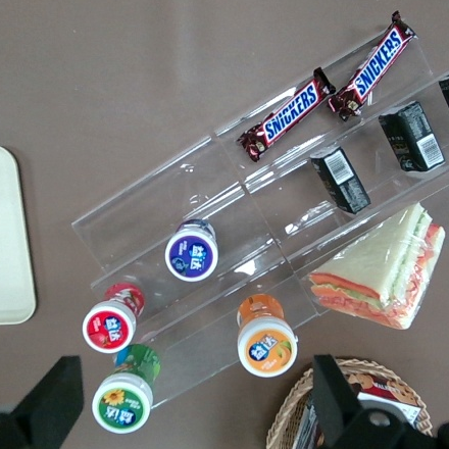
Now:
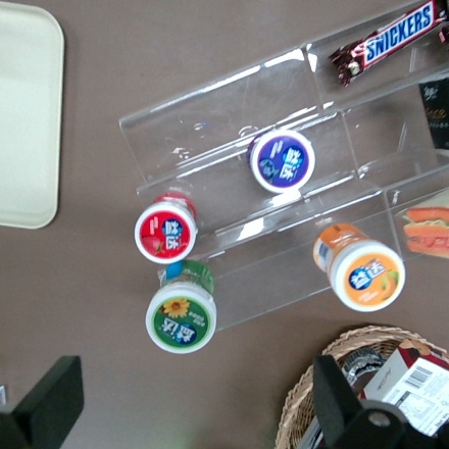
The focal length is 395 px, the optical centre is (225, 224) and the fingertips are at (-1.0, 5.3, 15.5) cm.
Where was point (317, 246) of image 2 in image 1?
[238, 317]
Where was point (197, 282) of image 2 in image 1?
[132, 370]
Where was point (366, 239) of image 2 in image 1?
[262, 316]
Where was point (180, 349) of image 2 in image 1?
[124, 429]
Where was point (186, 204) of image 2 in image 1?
[129, 295]
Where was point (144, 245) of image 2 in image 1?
[92, 340]
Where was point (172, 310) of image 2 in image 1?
[111, 400]
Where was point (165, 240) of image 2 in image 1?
[109, 334]
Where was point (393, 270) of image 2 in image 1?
[284, 341]
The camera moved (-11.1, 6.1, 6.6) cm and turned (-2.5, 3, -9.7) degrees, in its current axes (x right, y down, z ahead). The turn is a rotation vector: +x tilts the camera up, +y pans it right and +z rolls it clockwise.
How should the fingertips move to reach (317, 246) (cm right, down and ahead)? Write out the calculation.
In image 1: (238, 317)
Lens distortion: small
With the camera's turn undone = (238, 317) rotated by (2.5, -3, 9.7) degrees = (203, 298)
Parallax in x = 203 - 317 = -114 px
Pixels from centre = 203 - 225 = -22 px
Depth = (focal length · move right - pixels from centre · move ahead) / parallax = (395 · (-11.1) - (-22) · 6.6) / (-114) = (-4384.5 - (-145.2)) / (-114) = -4239.3 / (-114) = 37.2 cm
Right of the camera = (x - centre x) · depth / focal length = (317 - 225) · 37.2 / 395 = 8.7 cm
Down from the camera = (y - centre y) · depth / focal length = (246 - 224) · 37.2 / 395 = 2.1 cm
From the fingertips = (right, down, depth) - fingertips = (8.7, 2.1, 37.2) - (-1.0, 5.3, 15.5) = (9.7, -3.2, 21.7) cm
Between the fingers? no
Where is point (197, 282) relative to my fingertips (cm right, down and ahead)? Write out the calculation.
In image 1: (132, 370)
Lens distortion: small
With the camera's turn undone = (132, 370) rotated by (2.5, -3, 9.7) degrees = (89, 333)
Parallax in x = 89 - 197 = -108 px
Pixels from centre = 89 - 225 = -136 px
Depth = (focal length · move right - pixels from centre · move ahead) / parallax = (395 · (-11.1) - (-136) · 6.6) / (-108) = (-4384.5 - (-897.6)) / (-108) = -3486.9 / (-108) = 32.3 cm
Right of the camera = (x - centre x) · depth / focal length = (197 - 225) · 32.3 / 395 = -2.3 cm
Down from the camera = (y - centre y) · depth / focal length = (282 - 224) · 32.3 / 395 = 4.7 cm
From the fingertips = (right, down, depth) - fingertips = (-2.3, 4.7, 32.3) - (-1.0, 5.3, 15.5) = (-1.3, -0.6, 16.8) cm
Between the fingers? no
